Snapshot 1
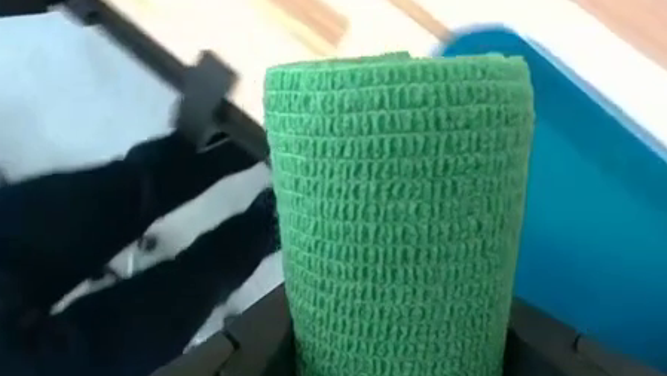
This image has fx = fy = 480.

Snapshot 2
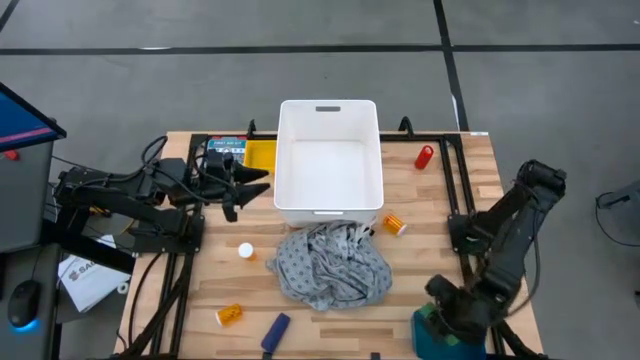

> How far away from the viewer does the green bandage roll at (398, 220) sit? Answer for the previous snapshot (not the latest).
around 2.6 inches
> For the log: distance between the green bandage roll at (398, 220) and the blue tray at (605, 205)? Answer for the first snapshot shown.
around 7.5 inches
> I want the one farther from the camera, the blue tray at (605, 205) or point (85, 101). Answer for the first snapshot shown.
point (85, 101)
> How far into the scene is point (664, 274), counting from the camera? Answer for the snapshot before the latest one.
around 8.6 inches
